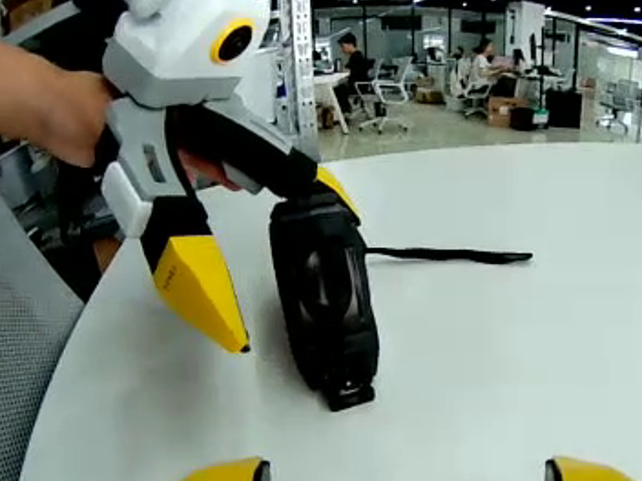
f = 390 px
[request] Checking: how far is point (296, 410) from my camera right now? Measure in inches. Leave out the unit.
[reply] 7.3
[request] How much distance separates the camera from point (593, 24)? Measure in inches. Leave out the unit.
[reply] 169.7
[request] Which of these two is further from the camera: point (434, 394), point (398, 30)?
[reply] point (398, 30)
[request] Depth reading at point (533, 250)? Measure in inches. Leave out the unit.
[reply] 11.4
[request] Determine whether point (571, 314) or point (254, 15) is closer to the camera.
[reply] point (254, 15)
